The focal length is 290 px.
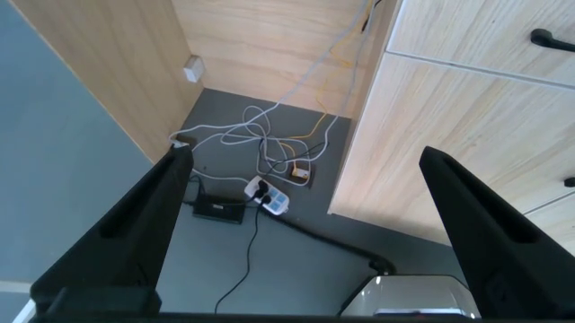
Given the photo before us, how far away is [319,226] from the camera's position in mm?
1051

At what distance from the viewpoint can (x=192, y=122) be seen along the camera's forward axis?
1.228 m

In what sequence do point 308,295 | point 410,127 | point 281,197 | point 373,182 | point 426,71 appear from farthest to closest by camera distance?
point 281,197, point 308,295, point 373,182, point 410,127, point 426,71

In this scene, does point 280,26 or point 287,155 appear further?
point 287,155

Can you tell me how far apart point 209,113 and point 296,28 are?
0.509 metres

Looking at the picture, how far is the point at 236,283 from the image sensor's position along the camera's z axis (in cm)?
96.7

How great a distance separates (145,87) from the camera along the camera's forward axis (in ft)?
3.235

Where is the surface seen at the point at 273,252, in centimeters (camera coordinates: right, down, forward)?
(-5.0, 29.3, 101.2)

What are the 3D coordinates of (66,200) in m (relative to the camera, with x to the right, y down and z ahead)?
(-0.825, 0.130, 1.108)

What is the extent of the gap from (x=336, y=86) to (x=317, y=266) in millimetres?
637

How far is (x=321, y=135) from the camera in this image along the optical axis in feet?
3.931

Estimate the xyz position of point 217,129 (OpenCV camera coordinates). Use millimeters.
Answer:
(-284, -144, 1209)

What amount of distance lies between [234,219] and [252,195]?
105 millimetres

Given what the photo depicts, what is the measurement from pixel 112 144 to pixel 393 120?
1118mm

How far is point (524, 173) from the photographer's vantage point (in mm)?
590

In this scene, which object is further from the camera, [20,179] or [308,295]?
[20,179]

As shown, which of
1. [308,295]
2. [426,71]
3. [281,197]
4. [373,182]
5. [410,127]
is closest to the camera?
[426,71]

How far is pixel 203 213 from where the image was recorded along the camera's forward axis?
40.87 inches

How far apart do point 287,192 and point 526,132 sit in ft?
2.424

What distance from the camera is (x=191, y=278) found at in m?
0.976

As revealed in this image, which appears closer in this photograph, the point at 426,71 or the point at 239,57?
the point at 426,71

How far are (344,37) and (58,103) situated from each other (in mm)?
1245

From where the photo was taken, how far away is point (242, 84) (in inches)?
48.51
